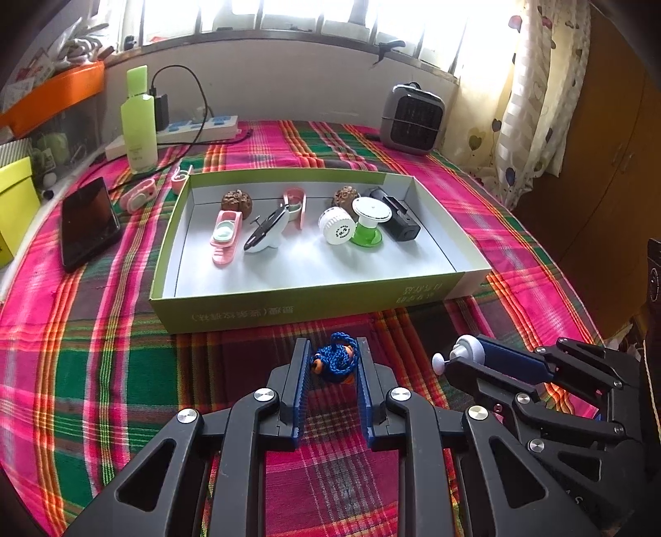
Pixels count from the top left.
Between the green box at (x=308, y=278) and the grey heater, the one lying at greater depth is the grey heater.
